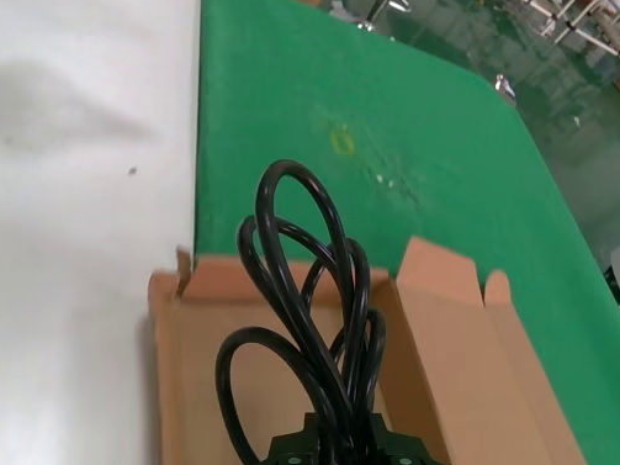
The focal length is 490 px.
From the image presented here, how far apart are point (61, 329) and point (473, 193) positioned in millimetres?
536

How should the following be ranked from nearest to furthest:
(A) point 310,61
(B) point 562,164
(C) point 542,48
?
(A) point 310,61, (B) point 562,164, (C) point 542,48

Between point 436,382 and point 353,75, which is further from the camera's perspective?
point 353,75

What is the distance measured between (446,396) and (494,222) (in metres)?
0.334

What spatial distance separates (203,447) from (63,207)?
0.710ft

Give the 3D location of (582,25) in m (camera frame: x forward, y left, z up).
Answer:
(4.497, -2.511, 1.908)

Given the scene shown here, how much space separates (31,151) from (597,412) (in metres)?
0.627

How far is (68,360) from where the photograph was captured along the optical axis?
319mm

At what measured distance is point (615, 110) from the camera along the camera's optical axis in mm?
3909

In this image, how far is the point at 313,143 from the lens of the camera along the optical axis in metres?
0.567

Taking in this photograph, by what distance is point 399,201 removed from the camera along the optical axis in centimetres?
57.9

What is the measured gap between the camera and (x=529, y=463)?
42.9 centimetres

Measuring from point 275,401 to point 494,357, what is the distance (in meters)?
0.256

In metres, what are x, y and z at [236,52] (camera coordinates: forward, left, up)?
(0.601, 0.091, 0.220)

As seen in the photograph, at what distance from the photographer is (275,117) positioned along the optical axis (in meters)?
0.562

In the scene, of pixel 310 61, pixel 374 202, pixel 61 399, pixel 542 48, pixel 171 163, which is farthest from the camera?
pixel 542 48

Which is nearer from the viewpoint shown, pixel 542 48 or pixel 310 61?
pixel 310 61

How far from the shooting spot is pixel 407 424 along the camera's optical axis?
1.248 ft

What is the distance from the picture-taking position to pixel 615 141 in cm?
351.3

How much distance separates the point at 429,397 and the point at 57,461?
260 mm

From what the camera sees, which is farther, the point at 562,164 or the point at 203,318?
the point at 562,164

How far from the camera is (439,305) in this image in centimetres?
46.1

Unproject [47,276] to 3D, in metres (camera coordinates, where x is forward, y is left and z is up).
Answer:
(0.347, 0.190, -0.032)
